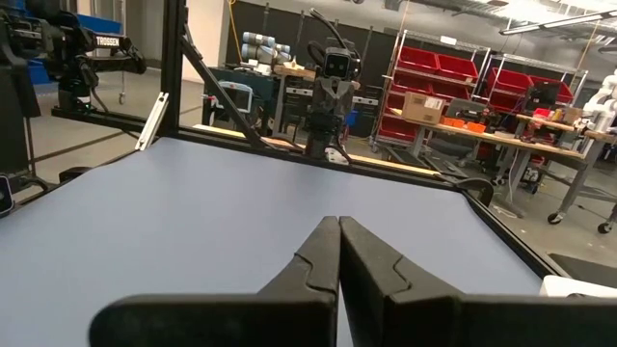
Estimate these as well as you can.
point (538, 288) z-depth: 43 cm.
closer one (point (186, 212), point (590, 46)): Point (186, 212).
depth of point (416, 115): 288 cm.
